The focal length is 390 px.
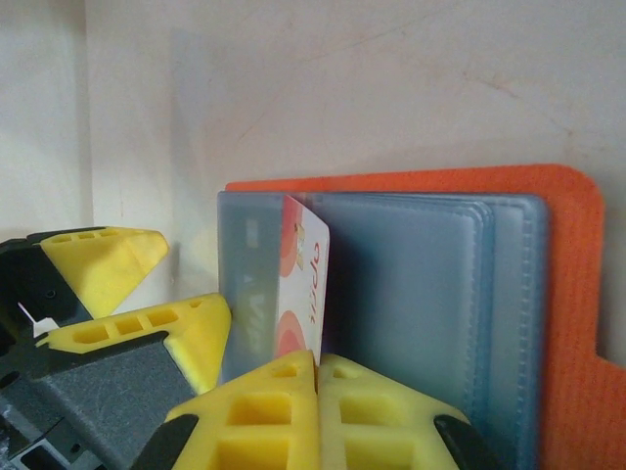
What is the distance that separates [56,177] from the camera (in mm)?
550

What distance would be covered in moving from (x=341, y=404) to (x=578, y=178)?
2.19 inches

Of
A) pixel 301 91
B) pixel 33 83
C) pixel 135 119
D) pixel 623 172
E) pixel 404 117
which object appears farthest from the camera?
pixel 33 83

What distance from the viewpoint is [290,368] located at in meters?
0.083

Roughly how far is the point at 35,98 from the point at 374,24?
0.594 meters

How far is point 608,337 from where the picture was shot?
0.062m

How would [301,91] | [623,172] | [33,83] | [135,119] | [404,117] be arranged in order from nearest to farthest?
[623,172] < [404,117] < [301,91] < [135,119] < [33,83]

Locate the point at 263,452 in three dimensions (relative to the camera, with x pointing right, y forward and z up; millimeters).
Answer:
(-7, 60, -34)

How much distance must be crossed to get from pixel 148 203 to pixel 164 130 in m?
0.069

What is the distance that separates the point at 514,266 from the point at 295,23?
0.109 metres

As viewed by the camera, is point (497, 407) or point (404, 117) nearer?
point (497, 407)

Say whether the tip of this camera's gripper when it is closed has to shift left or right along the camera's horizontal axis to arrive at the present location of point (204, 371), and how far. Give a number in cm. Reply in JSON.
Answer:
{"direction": "left", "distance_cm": 3.9}

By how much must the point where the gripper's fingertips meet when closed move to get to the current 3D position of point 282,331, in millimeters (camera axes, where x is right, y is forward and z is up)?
(-10, 23, 4)

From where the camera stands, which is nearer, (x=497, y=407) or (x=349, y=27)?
(x=497, y=407)

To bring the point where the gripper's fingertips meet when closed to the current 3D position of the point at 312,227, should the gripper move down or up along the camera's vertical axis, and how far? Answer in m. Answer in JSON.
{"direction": "up", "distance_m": 0.035}

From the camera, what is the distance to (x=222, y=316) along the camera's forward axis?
0.155m

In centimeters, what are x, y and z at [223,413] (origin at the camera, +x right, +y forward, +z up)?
(-1.5, 6.5, -3.0)

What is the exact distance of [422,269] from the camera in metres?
0.075

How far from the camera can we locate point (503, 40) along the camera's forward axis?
7.4cm

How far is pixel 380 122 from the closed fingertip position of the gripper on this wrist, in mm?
66

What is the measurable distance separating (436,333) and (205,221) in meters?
0.152

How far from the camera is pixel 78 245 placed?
0.209 meters

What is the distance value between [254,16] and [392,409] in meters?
0.149

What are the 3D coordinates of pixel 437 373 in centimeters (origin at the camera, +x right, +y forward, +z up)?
(2.4, 7.3, -2.6)

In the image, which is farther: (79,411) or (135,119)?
(135,119)

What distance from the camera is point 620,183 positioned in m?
0.061

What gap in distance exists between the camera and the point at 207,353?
14.1cm
